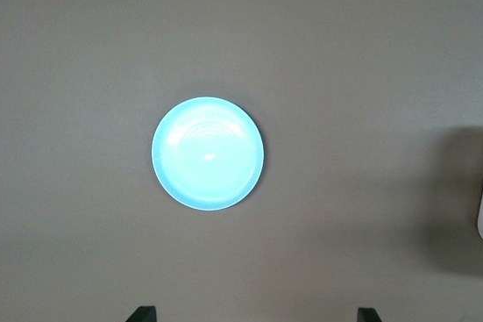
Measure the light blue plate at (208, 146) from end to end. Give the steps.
Actual span ≈ 18.5 cm
Endpoints: (207, 97), (207, 210)
Span in the image = 210 − 97 = 113 px
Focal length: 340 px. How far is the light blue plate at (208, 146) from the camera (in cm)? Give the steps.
Depth = focal length × actual span ÷ span in the image = 340 × 18.5 ÷ 113 = 55.7 cm
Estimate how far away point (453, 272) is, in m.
0.598
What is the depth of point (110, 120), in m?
0.574
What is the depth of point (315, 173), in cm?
58.0
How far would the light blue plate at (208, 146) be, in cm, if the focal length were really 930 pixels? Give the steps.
Depth = focal length × actual span ÷ span in the image = 930 × 18.5 ÷ 113 = 152.3 cm
